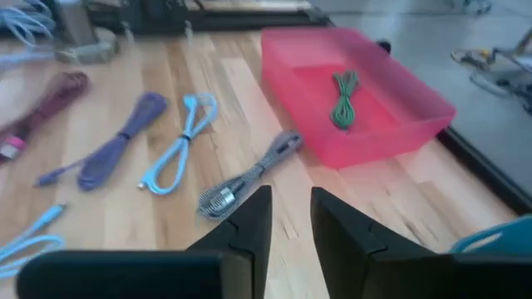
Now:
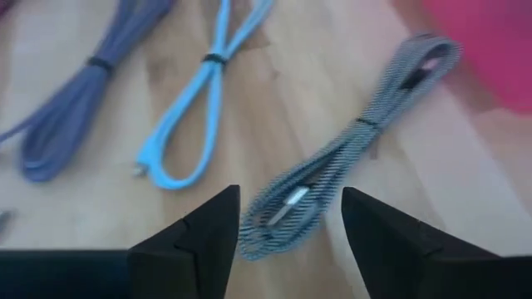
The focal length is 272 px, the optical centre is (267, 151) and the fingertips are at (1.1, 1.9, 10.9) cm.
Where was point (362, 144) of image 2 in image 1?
[254, 174]
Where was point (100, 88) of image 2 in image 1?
[123, 147]
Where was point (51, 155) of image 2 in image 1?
[97, 176]
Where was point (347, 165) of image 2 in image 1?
[248, 181]
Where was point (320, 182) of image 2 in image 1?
[235, 186]
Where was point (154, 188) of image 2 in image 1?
[149, 194]
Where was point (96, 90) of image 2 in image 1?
[121, 147]
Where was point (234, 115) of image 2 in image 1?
[193, 164]
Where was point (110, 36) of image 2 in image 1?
[129, 123]
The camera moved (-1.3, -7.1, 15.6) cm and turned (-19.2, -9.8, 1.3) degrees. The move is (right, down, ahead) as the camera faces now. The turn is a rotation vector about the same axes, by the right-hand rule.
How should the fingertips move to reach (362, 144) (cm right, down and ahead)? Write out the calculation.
In image 1: (254, 174)
Lens distortion: small
With the camera's turn undone = (254, 174) rotated by (19.2, 9.8, -1.3) degrees = (301, 81)
Shift in y = 81 − 144 = -63 px
Pixels from centre = 81 − 151 = -70 px
Depth = (focal length × move down − pixels from centre × move ahead) / shift = (272 × (-7.1) − (-70) × 15.6) / (-63) = (-1931.2 − (-1092)) / (-63) = -839.2 / (-63) = 13.3 cm
Right of the camera = (x − centre x) × depth / focal length = (362 − 267) × 13.3 / 272 = 4.6 cm
Down from the camera = (y − centre y) × depth / focal length = (144 − 151) × 13.3 / 272 = -0.3 cm
From the fingertips = (right, down, depth) − fingertips = (4.6, -0.3, 13.3) − (1.1, 1.9, 10.9) = (3.5, -2.2, 2.4) cm
Would closing now pinch that exact spot? no
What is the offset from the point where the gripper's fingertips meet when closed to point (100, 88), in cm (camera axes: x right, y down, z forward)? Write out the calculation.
In image 1: (123, 147)
Lens distortion: small
With the camera's turn undone = (123, 147) rotated by (19.2, 9.8, -1.3) degrees = (171, 58)
Shift in x = 171 − 100 = 71 px
Pixels from centre = 171 − 267 = -96 px
Depth = (focal length × move right − pixels from centre × move ahead) / shift = (272 × (-1.3) − (-96) × 15.6) / 71 = (-353.6 − (-1497.6)) / 71 = 1144 / 71 = 16.1 cm
Right of the camera = (x − centre x) × depth / focal length = (100 − 267) × 16.1 / 272 = -9.9 cm
Down from the camera = (y − centre y) × depth / focal length = (88 − 151) × 16.1 / 272 = -3.7 cm
From the fingertips = (right, down, depth) − fingertips = (-9.9, -3.7, 16.1) − (1.1, 1.9, 10.9) = (-11.0, -5.6, 5.2) cm
Would closing now pinch that exact spot? no
